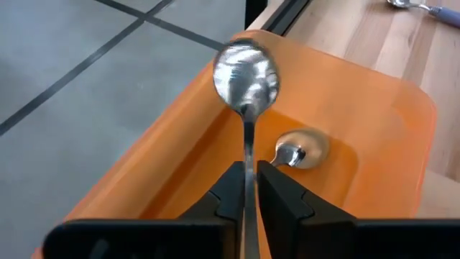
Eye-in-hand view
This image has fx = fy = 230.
1. How far sideways must you move the gripper to be aligned with the orange tray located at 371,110 in centimeters?
8.3 centimeters to the right
2. How far sideways must you move the gripper to be aligned with the spoon located at 245,75 in centimeters?
0.4 centimeters to the left
3. How far sideways must you move the gripper to be aligned with the slim handle located at 444,14 in centimeters?
23.0 centimeters to the right
4. In the eye-in-hand camera, how far vertically is the slim handle located at 444,14 from the gripper's approach line in centimeters?
9.0 centimeters up
5. Report the distance the spoon located at 245,75 lies ahead of the fingertips along the gripper's heading. Report lengths in centimeters.
0.6 centimeters
6. How far does the hand have to reach forward to get level with the orange tray in centimeters?
5.4 centimeters
